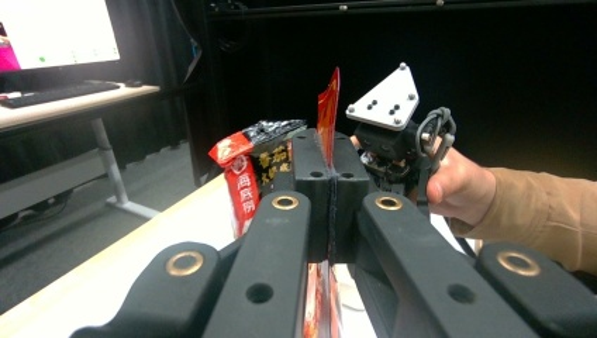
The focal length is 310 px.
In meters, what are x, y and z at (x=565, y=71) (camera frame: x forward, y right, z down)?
(0.886, 0.779, -0.287)

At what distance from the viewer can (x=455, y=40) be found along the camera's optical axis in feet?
3.224

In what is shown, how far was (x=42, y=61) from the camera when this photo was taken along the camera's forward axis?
1.424 meters

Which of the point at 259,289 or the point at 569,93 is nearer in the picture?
the point at 259,289

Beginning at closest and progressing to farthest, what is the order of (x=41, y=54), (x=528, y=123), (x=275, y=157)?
(x=275, y=157) → (x=528, y=123) → (x=41, y=54)

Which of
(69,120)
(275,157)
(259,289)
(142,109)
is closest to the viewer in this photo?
(259,289)

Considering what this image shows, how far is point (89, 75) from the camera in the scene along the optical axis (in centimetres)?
192.9

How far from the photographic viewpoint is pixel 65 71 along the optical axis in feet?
5.534

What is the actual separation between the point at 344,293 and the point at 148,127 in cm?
248.8

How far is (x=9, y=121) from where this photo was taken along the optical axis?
0.965 metres

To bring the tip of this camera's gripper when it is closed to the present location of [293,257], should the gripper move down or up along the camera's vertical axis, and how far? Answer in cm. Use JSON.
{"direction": "down", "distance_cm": 2.2}

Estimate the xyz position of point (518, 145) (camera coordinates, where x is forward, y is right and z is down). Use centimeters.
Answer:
(101.2, 73.5, -7.9)

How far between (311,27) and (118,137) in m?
1.768

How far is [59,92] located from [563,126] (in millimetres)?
1909

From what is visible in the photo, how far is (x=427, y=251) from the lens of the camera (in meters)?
0.061

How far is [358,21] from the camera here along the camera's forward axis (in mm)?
1115

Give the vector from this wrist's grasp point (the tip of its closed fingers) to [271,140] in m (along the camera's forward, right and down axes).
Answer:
(0.309, -0.042, -0.035)

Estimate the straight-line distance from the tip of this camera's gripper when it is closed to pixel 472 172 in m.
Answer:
0.234

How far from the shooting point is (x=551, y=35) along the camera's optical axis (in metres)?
0.867

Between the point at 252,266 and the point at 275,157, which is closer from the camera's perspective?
the point at 252,266

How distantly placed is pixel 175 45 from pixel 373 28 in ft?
6.484

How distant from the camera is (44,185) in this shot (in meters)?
1.519

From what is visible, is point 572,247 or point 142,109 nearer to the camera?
point 572,247

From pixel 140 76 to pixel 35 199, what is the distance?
3.840ft

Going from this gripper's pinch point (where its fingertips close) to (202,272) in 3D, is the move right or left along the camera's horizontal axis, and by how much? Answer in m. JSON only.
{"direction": "left", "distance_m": 0.022}

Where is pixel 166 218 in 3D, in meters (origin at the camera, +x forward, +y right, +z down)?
(0.605, -0.261, 0.098)

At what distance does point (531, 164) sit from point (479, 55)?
15.95 inches
